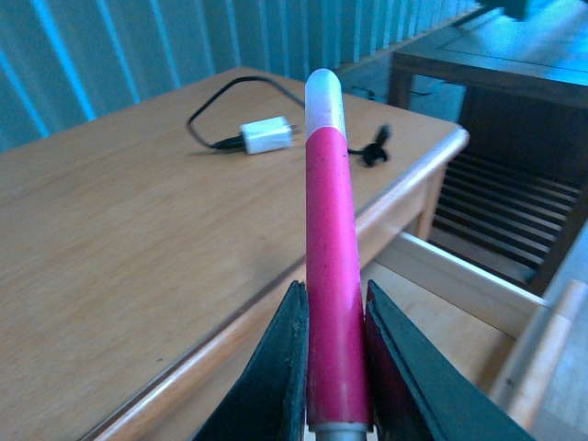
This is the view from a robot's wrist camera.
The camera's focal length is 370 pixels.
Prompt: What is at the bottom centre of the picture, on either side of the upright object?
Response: Dark gripper fingers

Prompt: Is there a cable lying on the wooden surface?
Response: Yes, there is.

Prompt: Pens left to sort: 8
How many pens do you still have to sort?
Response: I still have 8 pens to sort.

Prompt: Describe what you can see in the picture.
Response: A long pink stick-like object with a pale tip stands upright between dark gripper fingers, in front of a wooden surface with a black cable and a small white block on it.

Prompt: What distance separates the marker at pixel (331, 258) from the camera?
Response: 4.0 in

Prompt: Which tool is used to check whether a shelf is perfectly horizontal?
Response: A spirit level

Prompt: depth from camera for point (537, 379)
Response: 10.8 in

